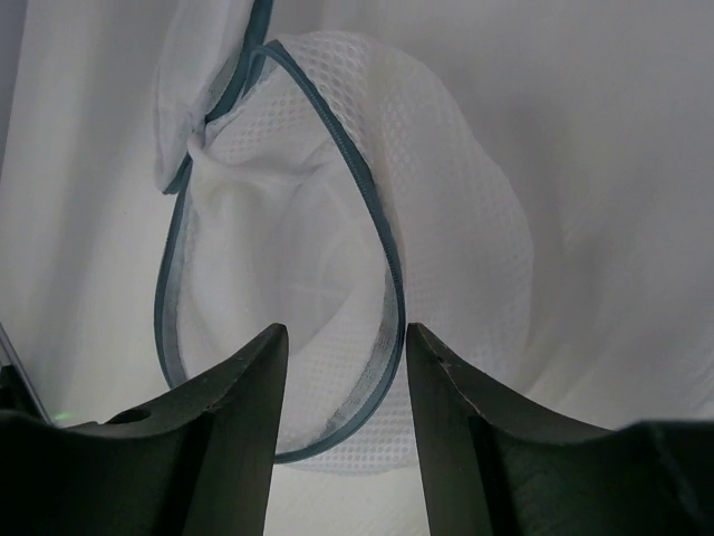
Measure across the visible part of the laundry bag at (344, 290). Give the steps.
Actual size ≈ 17.6 cm
Edges: (344, 32), (344, 471)
Size in the image = 471 - 32 = 439 px
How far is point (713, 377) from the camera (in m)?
0.15
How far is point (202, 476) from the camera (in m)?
0.07
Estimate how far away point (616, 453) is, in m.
0.04
